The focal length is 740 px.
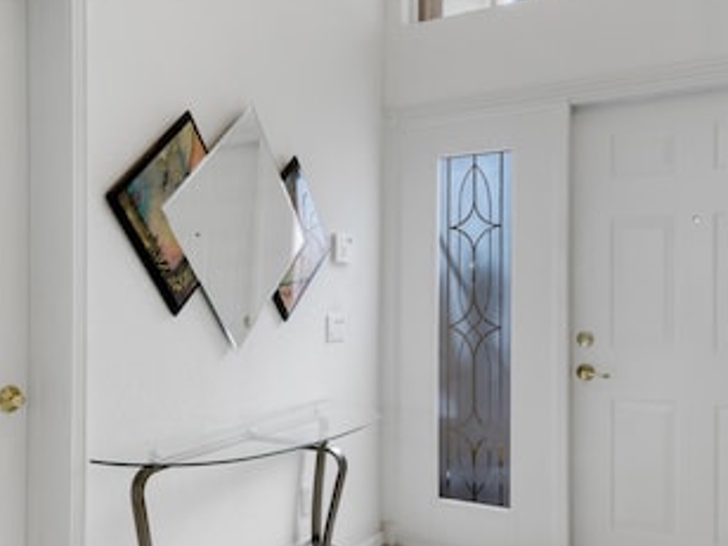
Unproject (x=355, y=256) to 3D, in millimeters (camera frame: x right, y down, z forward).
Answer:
(-51, -70, 3287)

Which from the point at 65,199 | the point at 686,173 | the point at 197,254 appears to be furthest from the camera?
the point at 686,173

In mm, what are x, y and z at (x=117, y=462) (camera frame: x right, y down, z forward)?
(-656, 501, 1871)

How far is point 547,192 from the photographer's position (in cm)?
326

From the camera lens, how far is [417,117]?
11.5 feet

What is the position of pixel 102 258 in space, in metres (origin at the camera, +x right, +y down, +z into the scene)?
(-0.69, -0.04, 1.87)

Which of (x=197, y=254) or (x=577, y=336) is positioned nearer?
(x=197, y=254)

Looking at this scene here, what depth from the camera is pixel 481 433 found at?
3.37 meters

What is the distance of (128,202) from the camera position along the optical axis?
76.6 inches

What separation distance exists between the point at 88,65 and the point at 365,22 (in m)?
1.83

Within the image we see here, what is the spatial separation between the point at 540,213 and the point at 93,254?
2026 millimetres

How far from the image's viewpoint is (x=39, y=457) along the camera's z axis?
1.79 m

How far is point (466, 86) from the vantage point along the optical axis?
339 cm

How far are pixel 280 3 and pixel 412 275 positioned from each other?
136 cm

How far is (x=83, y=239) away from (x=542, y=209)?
6.78ft

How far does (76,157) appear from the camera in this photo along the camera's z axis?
1784mm

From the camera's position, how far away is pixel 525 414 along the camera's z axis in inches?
128

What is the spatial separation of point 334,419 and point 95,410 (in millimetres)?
1013

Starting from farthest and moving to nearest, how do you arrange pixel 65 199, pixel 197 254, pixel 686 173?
pixel 686 173
pixel 197 254
pixel 65 199

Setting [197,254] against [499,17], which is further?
[499,17]

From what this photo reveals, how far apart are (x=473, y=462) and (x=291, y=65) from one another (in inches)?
73.9

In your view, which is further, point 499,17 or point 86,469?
point 499,17

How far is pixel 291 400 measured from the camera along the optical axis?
9.00 ft
